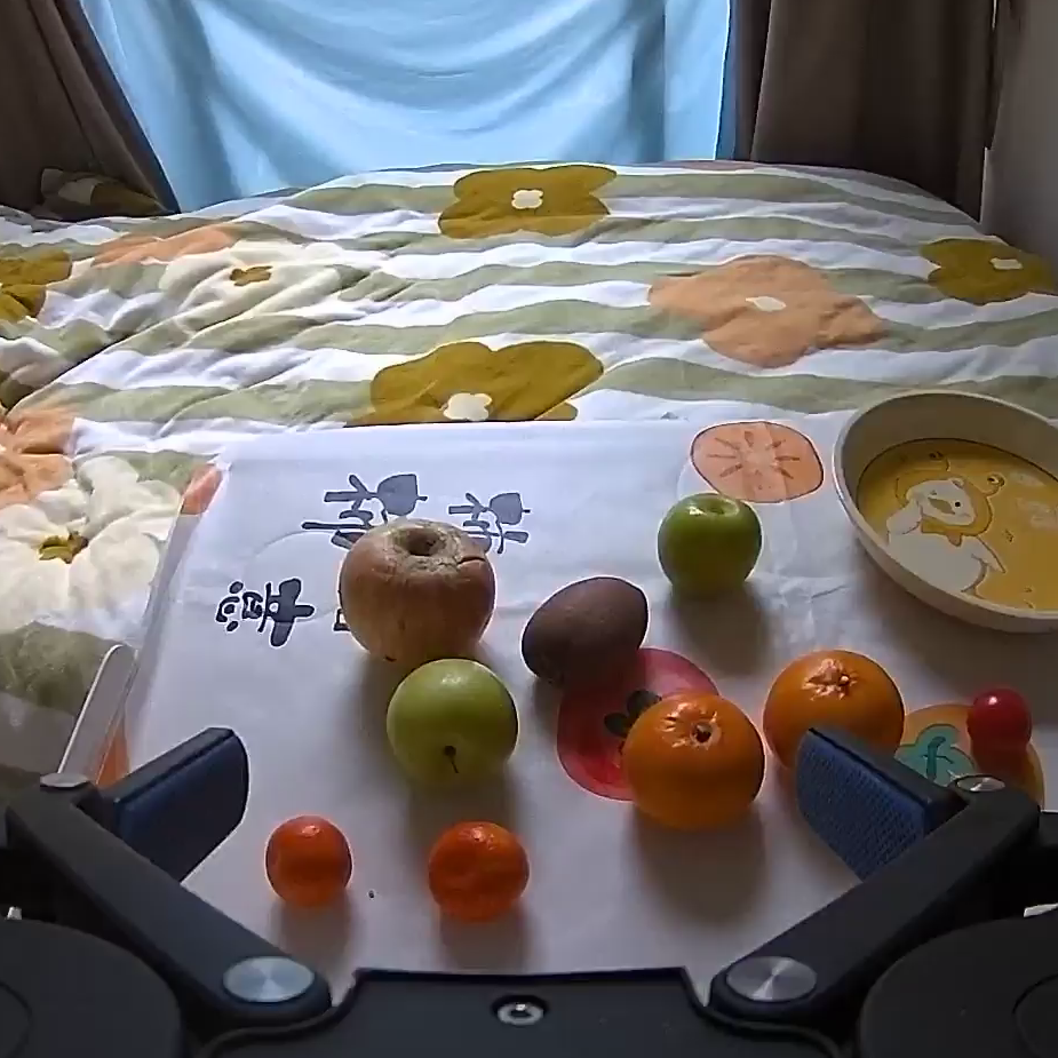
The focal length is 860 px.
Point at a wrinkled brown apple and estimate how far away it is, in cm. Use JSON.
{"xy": [416, 587], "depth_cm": 37.3}
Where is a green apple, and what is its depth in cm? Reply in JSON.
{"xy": [448, 710], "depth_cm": 34.3}
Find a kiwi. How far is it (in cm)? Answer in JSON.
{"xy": [588, 628], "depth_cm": 38.8}
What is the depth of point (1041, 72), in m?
1.13
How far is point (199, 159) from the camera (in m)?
1.63
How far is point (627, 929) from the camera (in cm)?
31.0
